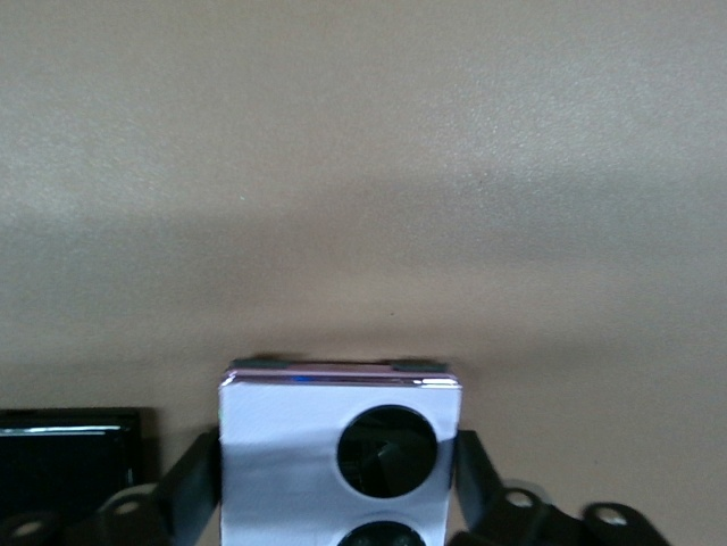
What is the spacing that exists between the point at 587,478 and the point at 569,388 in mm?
37

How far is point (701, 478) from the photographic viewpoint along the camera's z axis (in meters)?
0.17

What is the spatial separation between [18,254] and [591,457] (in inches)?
8.05

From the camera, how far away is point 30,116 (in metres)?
0.12

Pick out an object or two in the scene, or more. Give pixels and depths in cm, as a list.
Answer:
- lilac phone [285,456]: 13.7 cm

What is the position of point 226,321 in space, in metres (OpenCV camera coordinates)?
(-0.045, 0.014, 0.142)

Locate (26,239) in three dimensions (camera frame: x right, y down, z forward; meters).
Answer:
(-0.102, -0.012, 0.131)

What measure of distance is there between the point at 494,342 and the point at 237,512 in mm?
100

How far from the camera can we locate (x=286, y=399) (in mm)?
134

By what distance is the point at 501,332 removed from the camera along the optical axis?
151mm

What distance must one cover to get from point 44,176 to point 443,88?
0.12m

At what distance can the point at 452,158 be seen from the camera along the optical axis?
139 millimetres

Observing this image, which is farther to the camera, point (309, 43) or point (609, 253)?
point (609, 253)

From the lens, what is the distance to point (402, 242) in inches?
5.60

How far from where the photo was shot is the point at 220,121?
0.428 feet

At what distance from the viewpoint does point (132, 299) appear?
137 mm
